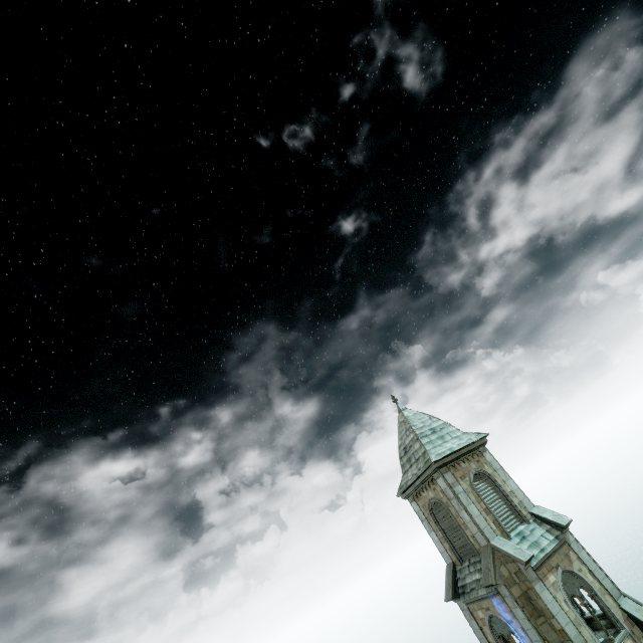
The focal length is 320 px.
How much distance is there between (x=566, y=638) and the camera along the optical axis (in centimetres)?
1532

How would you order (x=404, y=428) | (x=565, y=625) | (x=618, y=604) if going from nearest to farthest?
(x=565, y=625) → (x=618, y=604) → (x=404, y=428)

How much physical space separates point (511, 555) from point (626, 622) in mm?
6063

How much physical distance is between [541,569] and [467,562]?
4201mm

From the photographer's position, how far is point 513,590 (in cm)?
1686

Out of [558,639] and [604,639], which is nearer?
[558,639]

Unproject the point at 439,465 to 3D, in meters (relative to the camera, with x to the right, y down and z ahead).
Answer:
(7.64, 9.33, 20.81)

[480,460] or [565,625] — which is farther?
[480,460]

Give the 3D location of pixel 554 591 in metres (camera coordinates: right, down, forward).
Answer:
(11.95, 13.86, 16.52)

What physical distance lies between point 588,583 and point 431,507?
27.4ft

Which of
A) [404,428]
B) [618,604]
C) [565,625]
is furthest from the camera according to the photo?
[404,428]

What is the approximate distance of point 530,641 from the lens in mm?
16109

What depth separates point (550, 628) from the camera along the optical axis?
15.8 m

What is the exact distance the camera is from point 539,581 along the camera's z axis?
54.6 ft

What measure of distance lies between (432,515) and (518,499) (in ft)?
18.3

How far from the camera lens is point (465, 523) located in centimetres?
1955

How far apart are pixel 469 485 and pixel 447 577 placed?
19.9 ft

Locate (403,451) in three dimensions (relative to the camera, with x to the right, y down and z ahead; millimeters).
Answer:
(6347, 10086, 24922)

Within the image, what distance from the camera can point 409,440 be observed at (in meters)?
24.3

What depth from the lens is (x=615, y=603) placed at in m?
16.8

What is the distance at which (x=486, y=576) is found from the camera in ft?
56.7

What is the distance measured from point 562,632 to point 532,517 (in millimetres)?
5562

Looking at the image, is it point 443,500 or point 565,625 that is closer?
point 565,625
